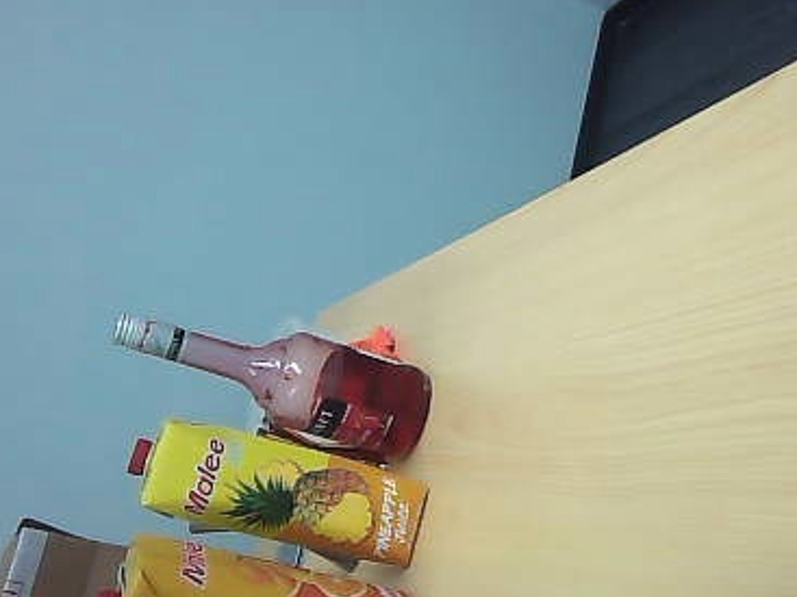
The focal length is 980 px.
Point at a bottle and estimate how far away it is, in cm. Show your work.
Location: (305, 385)
Endpoints: (113, 331), (426, 421)
Size in the image = √((426 − 113)² + (421 − 331)²) = 326 px
Real size ≈ 28.8 cm
Distance = focal length × real size ÷ size in the image = 980 × 28.8 ÷ 326 = 86.6 cm
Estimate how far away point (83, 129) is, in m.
1.658
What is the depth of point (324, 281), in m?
1.842
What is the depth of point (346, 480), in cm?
83.2
